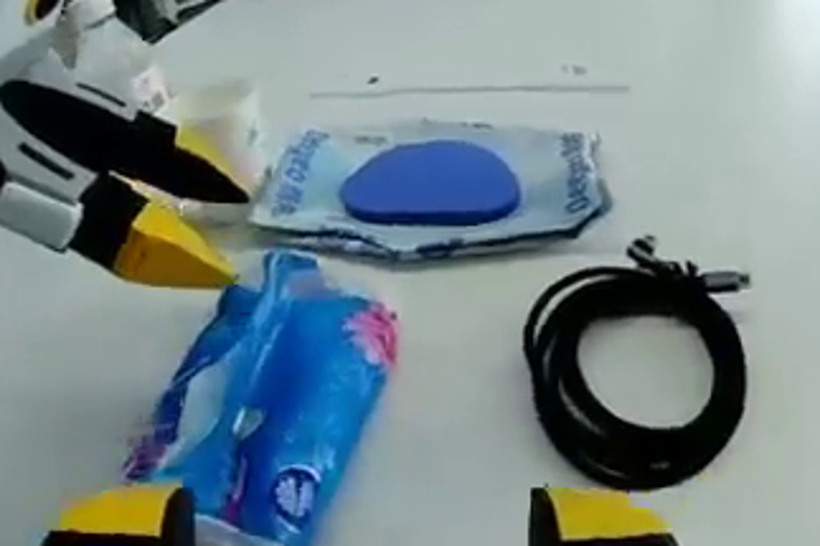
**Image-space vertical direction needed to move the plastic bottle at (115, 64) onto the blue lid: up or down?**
down

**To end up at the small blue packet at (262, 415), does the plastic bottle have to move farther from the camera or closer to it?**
closer

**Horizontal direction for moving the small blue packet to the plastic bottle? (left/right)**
left

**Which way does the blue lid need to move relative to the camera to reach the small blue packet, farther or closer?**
closer

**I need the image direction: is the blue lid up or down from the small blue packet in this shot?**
up

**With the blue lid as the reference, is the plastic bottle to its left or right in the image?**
left

